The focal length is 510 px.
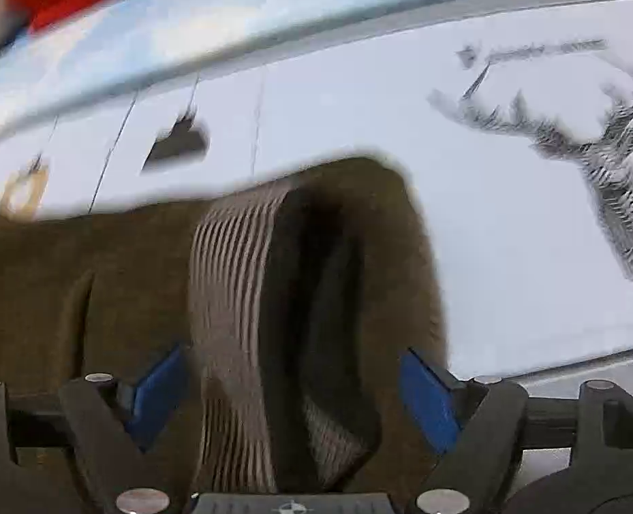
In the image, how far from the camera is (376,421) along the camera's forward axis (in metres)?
0.177

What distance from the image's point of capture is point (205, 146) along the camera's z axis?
0.374 meters

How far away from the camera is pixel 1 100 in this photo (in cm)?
55.5

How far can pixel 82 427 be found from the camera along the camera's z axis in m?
0.074

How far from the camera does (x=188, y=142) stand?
1.256 feet

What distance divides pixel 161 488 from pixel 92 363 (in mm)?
167

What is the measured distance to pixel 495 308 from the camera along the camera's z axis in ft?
0.782

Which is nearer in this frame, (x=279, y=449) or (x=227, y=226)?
(x=279, y=449)

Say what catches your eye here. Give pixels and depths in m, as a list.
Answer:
- striped ribbed waistband (232,296): 0.180 m
- pants (27,282): 0.247 m

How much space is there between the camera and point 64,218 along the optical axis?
0.258 m

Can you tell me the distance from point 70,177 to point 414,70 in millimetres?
300

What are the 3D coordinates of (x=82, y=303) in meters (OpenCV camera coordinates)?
(-0.111, 0.023, 0.224)

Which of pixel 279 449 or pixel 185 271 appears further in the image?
pixel 185 271

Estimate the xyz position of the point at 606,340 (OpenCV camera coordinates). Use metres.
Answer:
(0.137, 0.040, 0.211)

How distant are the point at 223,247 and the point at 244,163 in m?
0.170

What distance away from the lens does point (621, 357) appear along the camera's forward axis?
0.203 meters

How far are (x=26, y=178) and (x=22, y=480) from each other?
1.462ft

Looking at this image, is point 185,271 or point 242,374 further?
point 185,271
